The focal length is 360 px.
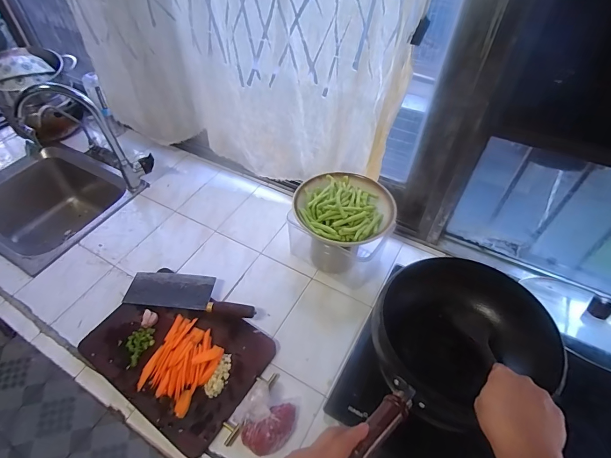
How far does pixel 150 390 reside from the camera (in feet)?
2.107

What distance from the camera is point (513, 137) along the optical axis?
2.158ft

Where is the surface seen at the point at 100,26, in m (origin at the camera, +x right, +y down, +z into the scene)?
(-0.543, -0.533, 0.898)

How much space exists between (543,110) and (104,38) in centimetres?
101.9

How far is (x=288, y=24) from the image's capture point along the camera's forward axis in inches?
27.52

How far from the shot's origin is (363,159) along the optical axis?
33.39 inches

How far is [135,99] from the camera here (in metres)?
1.005

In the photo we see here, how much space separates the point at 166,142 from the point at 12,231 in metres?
0.671

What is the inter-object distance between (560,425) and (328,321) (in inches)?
17.80

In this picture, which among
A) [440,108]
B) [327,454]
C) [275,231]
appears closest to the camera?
[327,454]

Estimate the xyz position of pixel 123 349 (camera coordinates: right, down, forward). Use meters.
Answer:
(-0.372, 0.246, 0.695)

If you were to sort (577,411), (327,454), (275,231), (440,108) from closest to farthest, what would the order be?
(327,454) < (577,411) < (440,108) < (275,231)

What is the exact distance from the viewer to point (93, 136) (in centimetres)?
109.5

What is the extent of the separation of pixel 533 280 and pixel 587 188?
0.702 feet

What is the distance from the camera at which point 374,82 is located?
2.396ft

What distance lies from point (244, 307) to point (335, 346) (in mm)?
206

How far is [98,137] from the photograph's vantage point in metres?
1.105

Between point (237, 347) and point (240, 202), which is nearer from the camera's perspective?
point (237, 347)

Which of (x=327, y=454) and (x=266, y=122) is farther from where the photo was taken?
(x=266, y=122)

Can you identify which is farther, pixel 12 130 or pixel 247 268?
pixel 12 130

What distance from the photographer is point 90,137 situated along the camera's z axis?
3.568 ft

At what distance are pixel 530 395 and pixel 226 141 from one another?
2.855 ft

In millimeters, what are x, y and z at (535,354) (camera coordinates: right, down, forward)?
(376, 208, 619)
